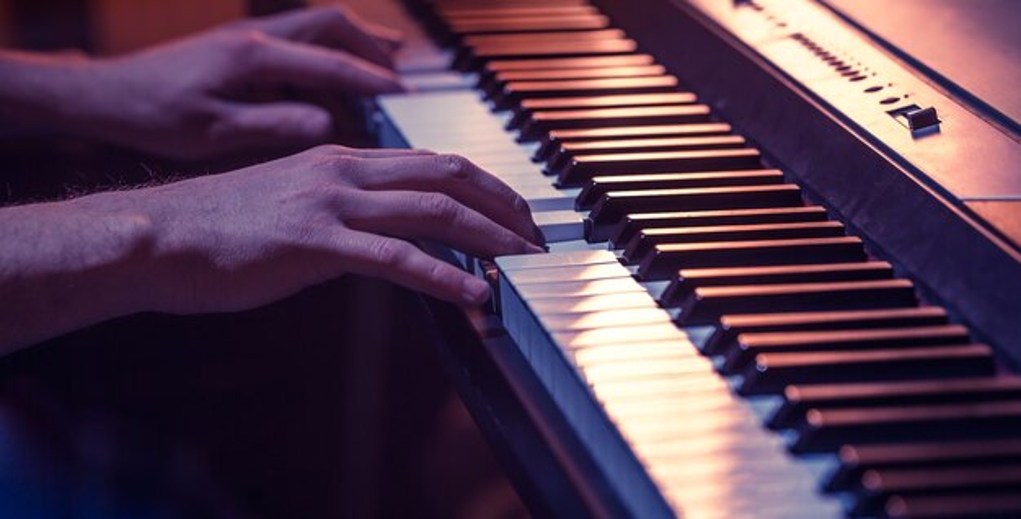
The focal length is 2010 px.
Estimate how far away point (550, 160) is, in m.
0.94
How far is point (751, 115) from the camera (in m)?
0.94
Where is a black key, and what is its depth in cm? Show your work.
Pixel: (866, 368)
Edges: (742, 374), (990, 358)
Size in the image = √((990 - 742)² + (374 - 358)²) = 249 px
Real size ≈ 9.0 cm
Depth = focal length · real size / size in the image = 2010 · 9.0 / 249 = 72.7 cm
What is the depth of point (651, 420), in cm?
71.0
